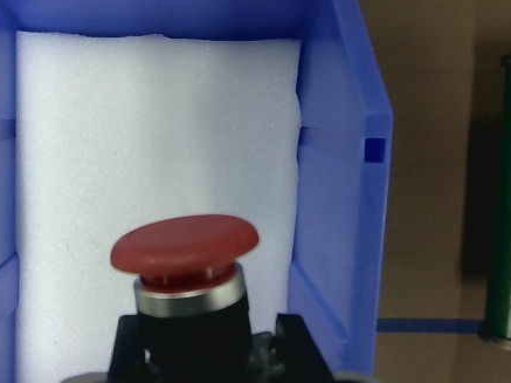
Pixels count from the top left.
(1) Say the depth of the red button at <179, 253>. Answer in cm. Use a full sentence.
Solution: In this image, the depth of the red button at <179, 253> is roughly 12 cm.
(2) What's the biggest dimension of the red button at <179, 253>, in cm? Use a full sentence.
Solution: The maximum extent of the red button at <179, 253> is roughly 4 cm.
